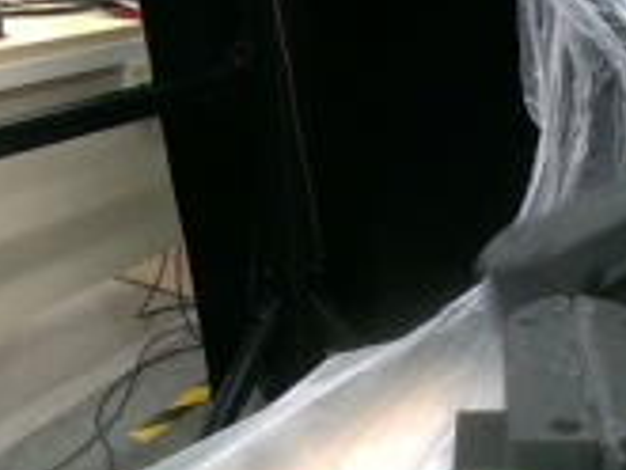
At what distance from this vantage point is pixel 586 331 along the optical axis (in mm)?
108

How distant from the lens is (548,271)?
0.179 meters

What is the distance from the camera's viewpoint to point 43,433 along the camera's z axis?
1801 millimetres

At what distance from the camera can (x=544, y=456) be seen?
0.076 m
